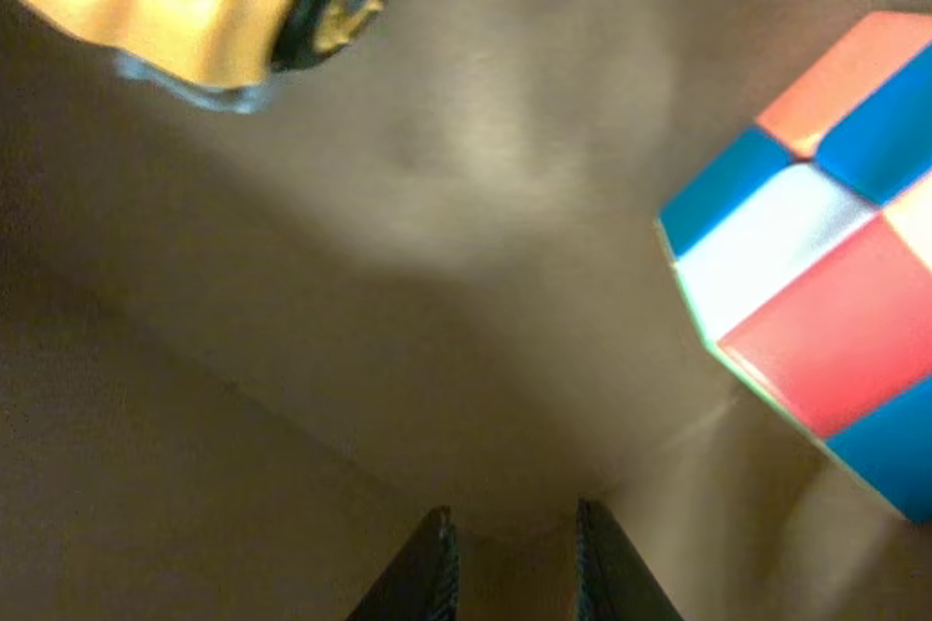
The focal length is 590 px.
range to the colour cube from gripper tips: 0.070 metres.
